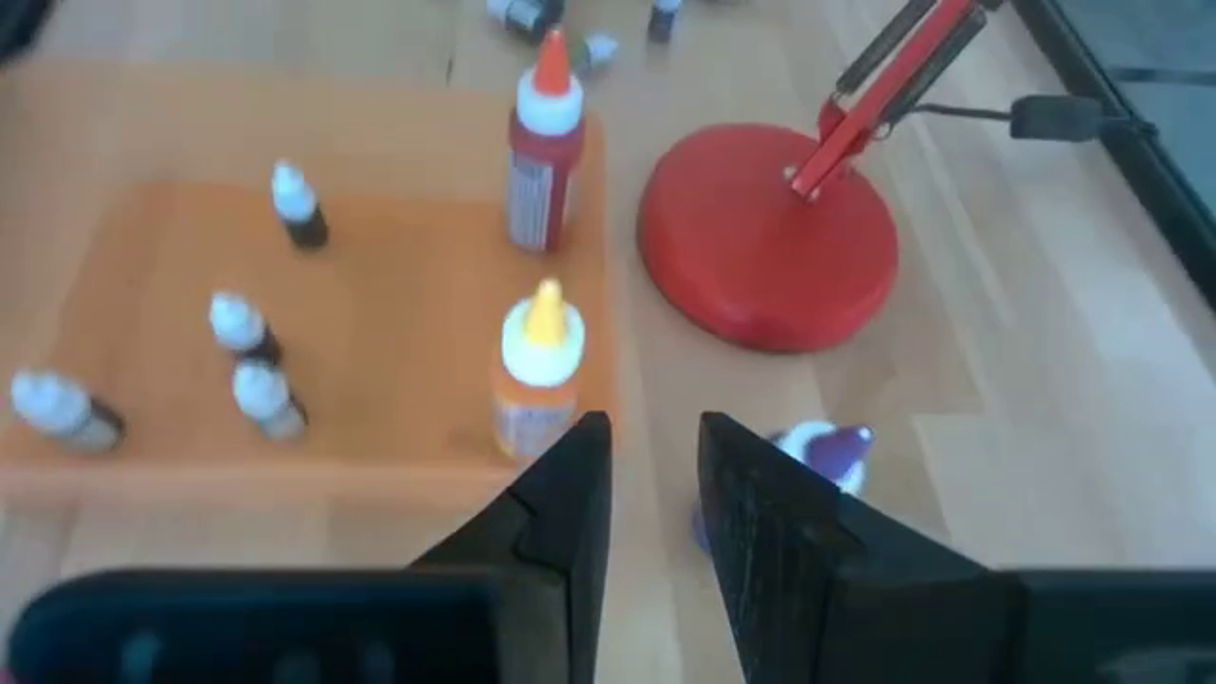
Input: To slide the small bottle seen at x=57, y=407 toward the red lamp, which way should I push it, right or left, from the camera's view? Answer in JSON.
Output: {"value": "right"}
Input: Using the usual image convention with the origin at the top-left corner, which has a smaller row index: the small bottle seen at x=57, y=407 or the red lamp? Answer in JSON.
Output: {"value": "the red lamp"}
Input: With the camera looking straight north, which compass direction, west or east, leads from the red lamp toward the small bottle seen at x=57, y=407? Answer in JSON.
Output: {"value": "west"}
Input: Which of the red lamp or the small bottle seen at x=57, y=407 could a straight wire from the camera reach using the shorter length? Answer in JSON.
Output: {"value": "the small bottle"}
